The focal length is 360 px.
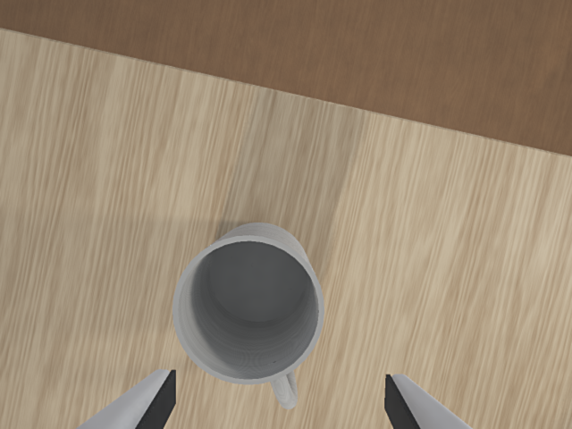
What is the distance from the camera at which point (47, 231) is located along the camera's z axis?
28.0cm

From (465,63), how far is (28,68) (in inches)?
45.88

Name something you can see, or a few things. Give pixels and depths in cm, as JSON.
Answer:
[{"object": "mug", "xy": [250, 308], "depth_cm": 28.2}]

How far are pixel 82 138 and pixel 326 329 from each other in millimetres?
242

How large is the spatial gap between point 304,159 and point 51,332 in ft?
0.793

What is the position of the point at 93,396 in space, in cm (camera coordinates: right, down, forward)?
(-15.4, 14.5, 28.8)

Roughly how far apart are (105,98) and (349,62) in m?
0.956

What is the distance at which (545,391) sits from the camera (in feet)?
0.967

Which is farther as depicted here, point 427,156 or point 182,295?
point 427,156

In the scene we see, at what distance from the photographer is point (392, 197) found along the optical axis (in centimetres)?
28.4

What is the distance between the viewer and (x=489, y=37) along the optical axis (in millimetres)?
1097

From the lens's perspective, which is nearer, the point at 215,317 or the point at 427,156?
the point at 215,317

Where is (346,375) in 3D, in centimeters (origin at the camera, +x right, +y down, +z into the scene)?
(4.9, 13.0, 29.1)

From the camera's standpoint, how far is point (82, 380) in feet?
0.941

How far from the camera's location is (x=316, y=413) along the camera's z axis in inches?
11.49

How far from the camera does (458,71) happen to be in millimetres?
1100

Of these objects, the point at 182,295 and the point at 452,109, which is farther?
the point at 452,109

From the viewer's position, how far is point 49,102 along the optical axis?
27.5 cm
